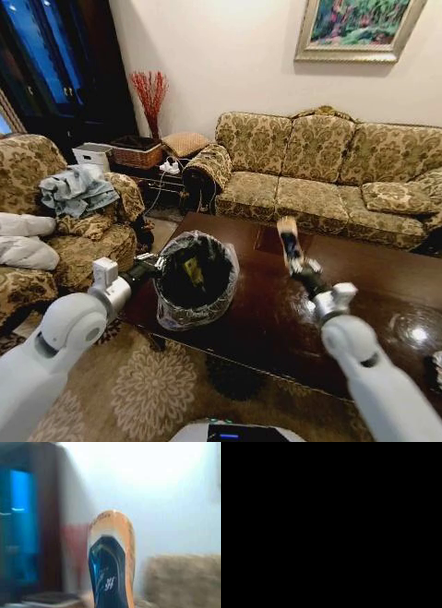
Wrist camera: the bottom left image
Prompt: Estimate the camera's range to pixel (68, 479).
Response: 279.5 cm.

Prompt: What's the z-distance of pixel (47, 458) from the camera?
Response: 268.1 cm.

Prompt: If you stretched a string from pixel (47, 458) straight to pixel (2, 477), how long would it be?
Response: 68.4 cm.

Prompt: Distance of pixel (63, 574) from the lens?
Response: 278.2 cm.

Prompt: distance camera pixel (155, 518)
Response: 221.5 cm.

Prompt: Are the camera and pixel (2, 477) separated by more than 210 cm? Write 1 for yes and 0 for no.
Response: 1

